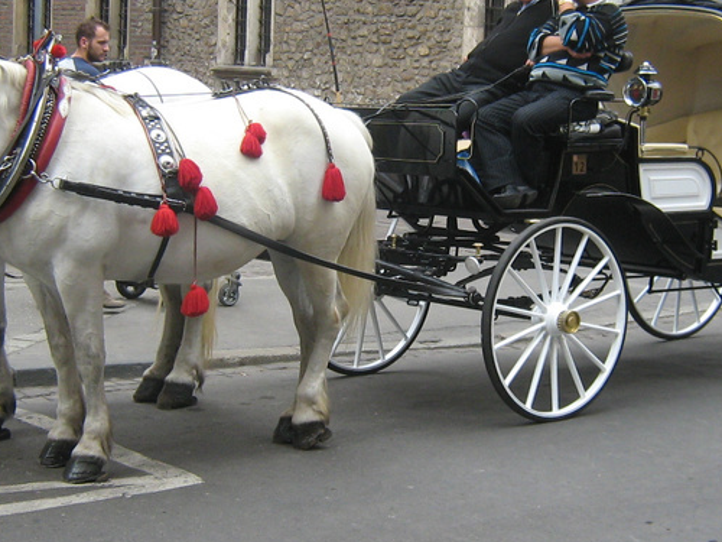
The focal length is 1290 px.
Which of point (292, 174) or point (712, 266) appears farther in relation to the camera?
point (712, 266)

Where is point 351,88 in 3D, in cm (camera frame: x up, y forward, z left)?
(261, 1852, 14)

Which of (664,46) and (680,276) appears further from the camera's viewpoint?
(664,46)

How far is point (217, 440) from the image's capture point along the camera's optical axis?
232 inches

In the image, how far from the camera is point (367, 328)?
27.3 feet

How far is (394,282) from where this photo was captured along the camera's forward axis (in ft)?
20.4

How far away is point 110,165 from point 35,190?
312 mm

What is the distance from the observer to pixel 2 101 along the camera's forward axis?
4.97 meters

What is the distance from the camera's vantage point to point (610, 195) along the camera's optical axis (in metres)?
6.63

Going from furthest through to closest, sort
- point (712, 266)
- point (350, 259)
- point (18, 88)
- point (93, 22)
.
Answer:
point (93, 22) → point (712, 266) → point (350, 259) → point (18, 88)

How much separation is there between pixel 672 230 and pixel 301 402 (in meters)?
2.40

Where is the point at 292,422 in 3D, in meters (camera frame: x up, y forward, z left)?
(-0.67, 5.79, 0.31)

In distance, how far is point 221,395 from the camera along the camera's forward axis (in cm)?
690

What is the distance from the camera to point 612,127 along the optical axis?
6623 mm

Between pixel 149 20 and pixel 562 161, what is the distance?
1617cm

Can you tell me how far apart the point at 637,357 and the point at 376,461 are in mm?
3058

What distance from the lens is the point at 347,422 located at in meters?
6.27

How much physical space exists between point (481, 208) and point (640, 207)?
2.76 feet

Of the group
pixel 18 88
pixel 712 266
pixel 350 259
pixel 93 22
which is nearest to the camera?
pixel 18 88

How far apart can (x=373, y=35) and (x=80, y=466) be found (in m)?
13.9

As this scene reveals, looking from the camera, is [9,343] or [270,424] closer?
[270,424]

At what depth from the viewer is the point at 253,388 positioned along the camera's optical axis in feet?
23.4

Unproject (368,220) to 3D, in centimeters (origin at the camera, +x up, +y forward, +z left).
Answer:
(23, 600, -4)
